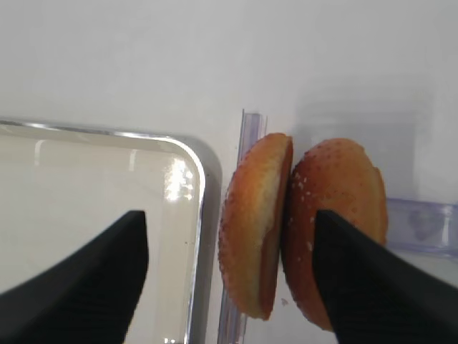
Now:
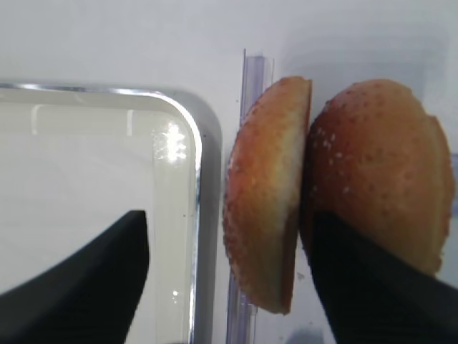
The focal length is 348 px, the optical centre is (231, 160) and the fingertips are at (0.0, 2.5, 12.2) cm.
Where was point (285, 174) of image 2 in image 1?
[264, 203]
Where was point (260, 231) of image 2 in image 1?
[245, 245]
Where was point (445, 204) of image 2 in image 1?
[381, 231]
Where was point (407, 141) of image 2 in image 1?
[355, 185]
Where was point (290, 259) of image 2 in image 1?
[267, 270]
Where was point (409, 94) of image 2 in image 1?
[361, 151]
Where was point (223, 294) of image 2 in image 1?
[215, 314]
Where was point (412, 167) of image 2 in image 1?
[357, 204]
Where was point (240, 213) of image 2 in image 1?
[231, 232]
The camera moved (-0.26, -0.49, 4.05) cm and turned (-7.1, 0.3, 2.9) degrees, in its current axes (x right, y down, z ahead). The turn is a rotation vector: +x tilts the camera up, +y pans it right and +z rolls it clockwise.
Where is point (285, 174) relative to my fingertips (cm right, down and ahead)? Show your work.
Match in image 1: (264, 203)
Lens distortion: small
Without the rotation = (264, 203) rotated by (7.1, -0.3, -2.9) degrees = (263, 158)
Disparity in x = 263 - 285 = -22 px
Pixels from centre = 263 - 231 = 32 px
Depth = (focal length * move right - pixels from centre * move ahead) / disparity = (348 * (-0.26) - 32 * 4.05) / (-22) = (-90.48 - 129.6) / (-22) = -220.08 / (-22) = 10.0 cm
Right of the camera = (x - centre x) * depth / focal length = (285 - 231) * 10.0 / 348 = 1.6 cm
Down from the camera = (y - centre y) * depth / focal length = (174 - 160) * 10.0 / 348 = 0.4 cm
From the fingertips = (right, down, depth) - fingertips = (1.6, 0.4, 10.0) - (0.0, 2.5, 12.2) = (1.6, -2.1, -2.2) cm
Between the fingers? no
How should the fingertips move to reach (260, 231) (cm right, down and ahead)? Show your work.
Match in image 1: (245, 245)
Lens distortion: small
Without the rotation = (245, 245) rotated by (7.1, -0.3, -2.9) degrees = (246, 200)
Disparity in y = 200 - 231 = -31 px
Pixels from centre = 200 - 160 = 40 px
Depth = (focal length * move down - pixels from centre * move ahead) / disparity = (348 * (-0.49) - 40 * 4.05) / (-31) = (-170.52 - 162) / (-31) = -332.52 / (-31) = 10.7 cm
Right of the camera = (x - centre x) * depth / focal length = (260 - 231) * 10.7 / 348 = 0.9 cm
Down from the camera = (y - centre y) * depth / focal length = (231 - 160) * 10.7 / 348 = 2.2 cm
From the fingertips = (right, down, depth) - fingertips = (0.9, 2.2, 10.7) - (0.0, 2.5, 12.2) = (0.9, -0.3, -1.5) cm
Between the fingers? yes
